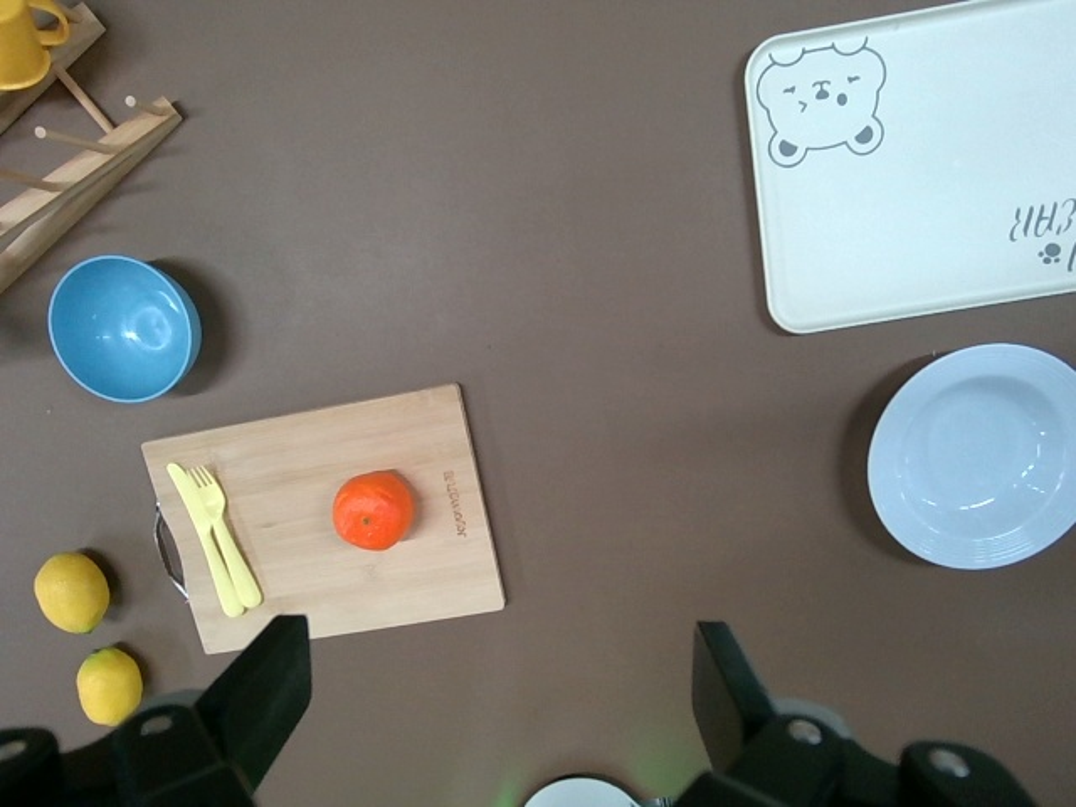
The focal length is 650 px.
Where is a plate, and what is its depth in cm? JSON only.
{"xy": [972, 446], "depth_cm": 63.5}
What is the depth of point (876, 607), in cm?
67.7
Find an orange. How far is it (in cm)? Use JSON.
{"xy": [375, 503], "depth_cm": 59.7}
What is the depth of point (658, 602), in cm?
68.1
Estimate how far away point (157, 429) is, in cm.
66.3
